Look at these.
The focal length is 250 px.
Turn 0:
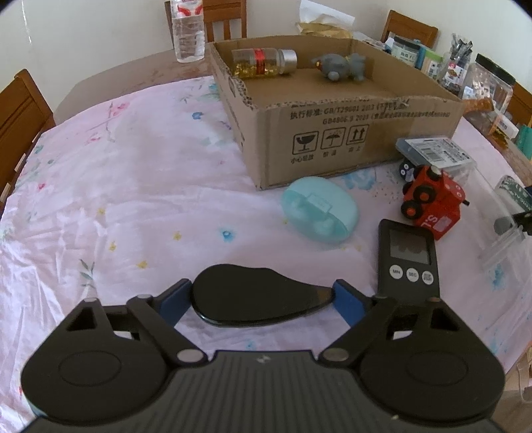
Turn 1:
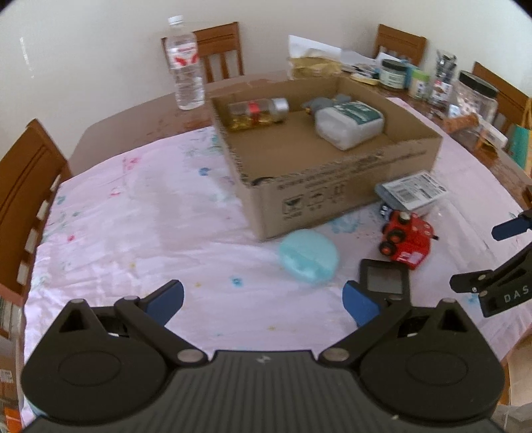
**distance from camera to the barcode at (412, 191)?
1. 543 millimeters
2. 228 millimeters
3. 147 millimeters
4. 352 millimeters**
2

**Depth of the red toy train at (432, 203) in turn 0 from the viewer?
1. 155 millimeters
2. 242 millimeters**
1

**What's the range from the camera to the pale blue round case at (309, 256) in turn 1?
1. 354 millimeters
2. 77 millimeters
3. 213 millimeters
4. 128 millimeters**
3

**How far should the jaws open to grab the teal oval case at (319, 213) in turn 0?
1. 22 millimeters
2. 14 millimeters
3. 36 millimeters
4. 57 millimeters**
4

